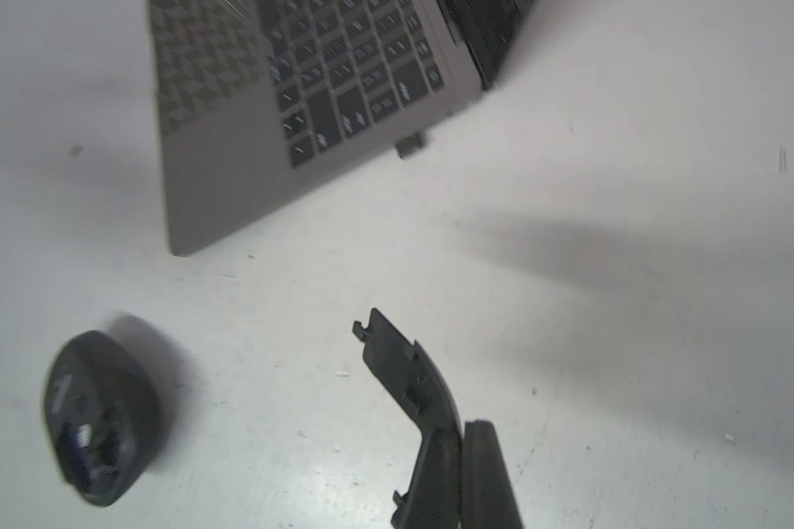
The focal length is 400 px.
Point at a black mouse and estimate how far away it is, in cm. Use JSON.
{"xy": [95, 413], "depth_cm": 20.4}
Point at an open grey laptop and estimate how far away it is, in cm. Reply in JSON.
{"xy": [226, 87], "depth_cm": 25.0}
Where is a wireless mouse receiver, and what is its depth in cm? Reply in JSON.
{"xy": [410, 144], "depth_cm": 20.6}
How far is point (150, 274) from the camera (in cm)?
24.6
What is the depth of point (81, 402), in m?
0.21
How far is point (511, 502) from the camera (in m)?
0.07
